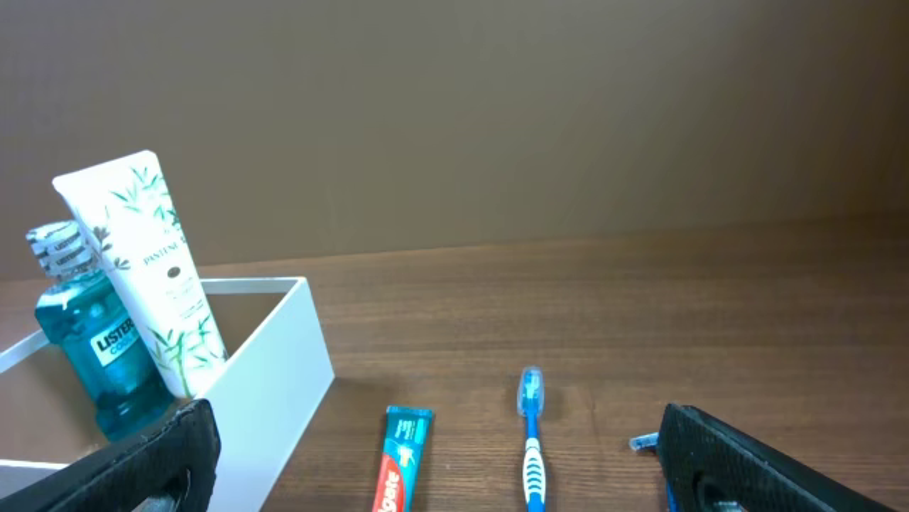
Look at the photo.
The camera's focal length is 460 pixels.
**Question:** how far away is the blue mouthwash bottle from the camera in this shot
**Answer:** 31.4 cm.

**Question:** The box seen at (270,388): still ahead of the fingertips after they advance 10 cm in the direction they face? Write 1 for yes and 0 for no.
**Answer:** 1

**Question:** To get my fingers lined up with the toothpaste tube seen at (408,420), which way and how far do I move sideways?
**Answer:** Left 3.2 cm.

**Question:** How far is it from the fingertips to the blue toothbrush?
**Answer:** 26.3 cm.

**Question:** Estimate how far the blue mouthwash bottle sits to the left or right of the gripper tips.
**Answer:** Left 25.6 cm.

